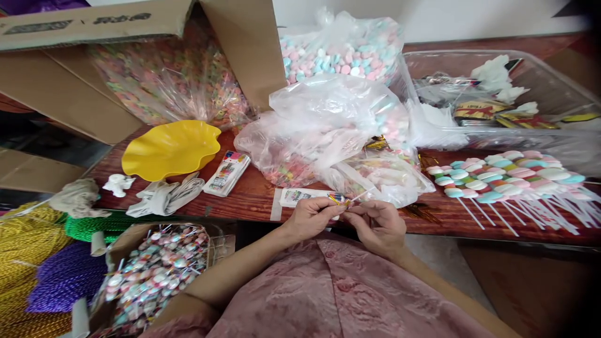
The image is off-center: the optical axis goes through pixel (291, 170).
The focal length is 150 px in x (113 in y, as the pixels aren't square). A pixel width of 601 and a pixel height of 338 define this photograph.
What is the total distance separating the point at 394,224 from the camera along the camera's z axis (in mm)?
212

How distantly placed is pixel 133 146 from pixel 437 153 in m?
0.867

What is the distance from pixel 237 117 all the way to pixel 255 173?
0.795ft

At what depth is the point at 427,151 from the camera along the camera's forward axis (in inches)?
16.32

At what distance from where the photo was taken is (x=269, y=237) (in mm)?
249

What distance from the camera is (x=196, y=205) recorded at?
0.384 meters

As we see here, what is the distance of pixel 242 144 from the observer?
13.49 inches

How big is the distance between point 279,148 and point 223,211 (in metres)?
0.249

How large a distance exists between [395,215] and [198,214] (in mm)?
420

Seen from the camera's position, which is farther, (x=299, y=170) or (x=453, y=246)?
(x=453, y=246)

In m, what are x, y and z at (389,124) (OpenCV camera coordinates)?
(0.256, -0.160, 0.385)

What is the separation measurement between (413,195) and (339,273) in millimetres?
233

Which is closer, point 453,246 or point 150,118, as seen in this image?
point 150,118

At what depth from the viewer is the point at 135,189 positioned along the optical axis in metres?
0.433

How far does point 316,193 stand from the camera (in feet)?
1.192

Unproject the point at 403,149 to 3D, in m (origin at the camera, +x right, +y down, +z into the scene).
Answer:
(0.287, -0.072, 0.379)

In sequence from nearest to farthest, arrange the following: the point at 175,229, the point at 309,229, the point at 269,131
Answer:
the point at 309,229 < the point at 269,131 < the point at 175,229

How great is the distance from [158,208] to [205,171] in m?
0.158

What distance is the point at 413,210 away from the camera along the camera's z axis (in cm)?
32.8

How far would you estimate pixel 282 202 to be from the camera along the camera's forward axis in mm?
362

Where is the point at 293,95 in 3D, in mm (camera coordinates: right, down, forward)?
(3, -217, 322)

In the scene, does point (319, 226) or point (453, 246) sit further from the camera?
point (453, 246)

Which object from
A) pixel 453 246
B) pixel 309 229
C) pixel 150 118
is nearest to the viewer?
pixel 309 229
